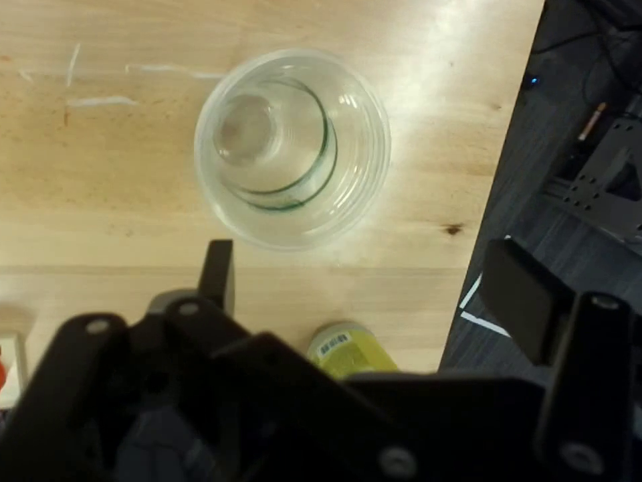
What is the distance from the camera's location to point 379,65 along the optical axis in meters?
0.357

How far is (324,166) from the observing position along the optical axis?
0.355m

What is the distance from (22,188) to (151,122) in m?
0.094

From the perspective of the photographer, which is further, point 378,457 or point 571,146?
point 571,146

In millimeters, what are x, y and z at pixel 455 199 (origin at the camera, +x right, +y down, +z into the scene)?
(112, -35, 424)

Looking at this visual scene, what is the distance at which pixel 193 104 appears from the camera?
324mm

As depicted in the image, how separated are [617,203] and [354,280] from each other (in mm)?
1262

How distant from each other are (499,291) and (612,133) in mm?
1575

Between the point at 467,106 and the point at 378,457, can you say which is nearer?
the point at 378,457

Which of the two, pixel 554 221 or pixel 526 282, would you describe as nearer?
pixel 526 282

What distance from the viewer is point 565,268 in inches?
70.39

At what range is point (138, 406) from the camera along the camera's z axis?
0.111 m

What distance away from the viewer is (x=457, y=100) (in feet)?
1.275

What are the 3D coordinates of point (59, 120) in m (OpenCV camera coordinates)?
(-0.166, -0.077, 0.300)

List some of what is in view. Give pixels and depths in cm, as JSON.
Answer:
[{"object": "barcode", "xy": [334, 343], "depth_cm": 40.8}]

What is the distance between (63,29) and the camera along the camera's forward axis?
28.3 centimetres

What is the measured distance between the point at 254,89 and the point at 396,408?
28.3cm

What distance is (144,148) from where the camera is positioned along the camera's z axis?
0.324 metres
